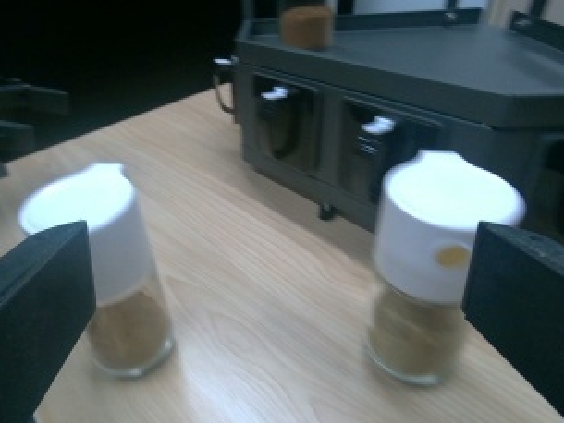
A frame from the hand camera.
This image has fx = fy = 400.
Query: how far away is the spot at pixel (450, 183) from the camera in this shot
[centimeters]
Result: Looks like 22.2 cm.
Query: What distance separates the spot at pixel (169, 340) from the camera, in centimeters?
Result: Depth: 28.3 cm.
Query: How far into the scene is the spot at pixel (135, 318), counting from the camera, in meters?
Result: Looks like 0.251 m.
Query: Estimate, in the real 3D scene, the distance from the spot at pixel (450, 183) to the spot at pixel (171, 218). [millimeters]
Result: Straight line: 283 mm.
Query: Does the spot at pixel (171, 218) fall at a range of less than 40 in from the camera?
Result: Yes.
